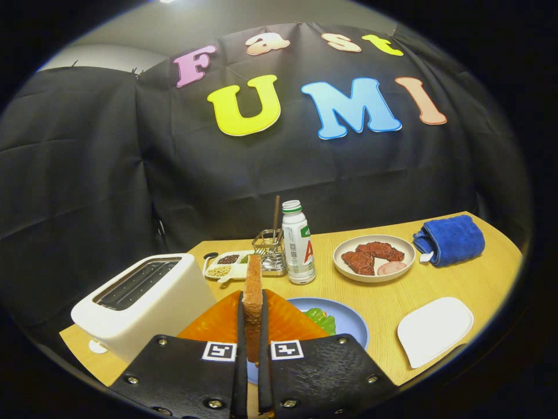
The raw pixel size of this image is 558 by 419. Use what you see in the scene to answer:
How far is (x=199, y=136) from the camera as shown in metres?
0.714

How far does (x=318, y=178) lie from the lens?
2.229ft

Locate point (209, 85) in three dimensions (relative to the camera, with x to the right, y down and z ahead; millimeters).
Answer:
(-292, -677, 666)

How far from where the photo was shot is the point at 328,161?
662mm

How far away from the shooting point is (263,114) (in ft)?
2.168

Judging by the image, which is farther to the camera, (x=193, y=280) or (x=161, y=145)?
(x=161, y=145)

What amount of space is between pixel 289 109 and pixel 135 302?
77.9 cm

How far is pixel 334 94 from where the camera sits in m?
0.598

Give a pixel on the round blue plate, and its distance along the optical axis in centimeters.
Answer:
(348,323), 24.2 centimeters

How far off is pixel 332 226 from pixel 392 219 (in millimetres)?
256

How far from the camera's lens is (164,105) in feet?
2.332

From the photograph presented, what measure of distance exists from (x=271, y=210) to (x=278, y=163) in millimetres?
206

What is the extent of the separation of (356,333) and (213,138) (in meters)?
0.838

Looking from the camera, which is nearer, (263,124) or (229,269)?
(229,269)

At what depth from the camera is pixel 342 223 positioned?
0.701m

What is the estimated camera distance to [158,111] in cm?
72.0

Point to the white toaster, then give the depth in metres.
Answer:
[144, 302], 0.137 metres

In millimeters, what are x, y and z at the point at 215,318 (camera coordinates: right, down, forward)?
(-35, 74, 91)

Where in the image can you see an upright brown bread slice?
(252, 285)

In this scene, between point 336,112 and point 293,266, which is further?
point 336,112
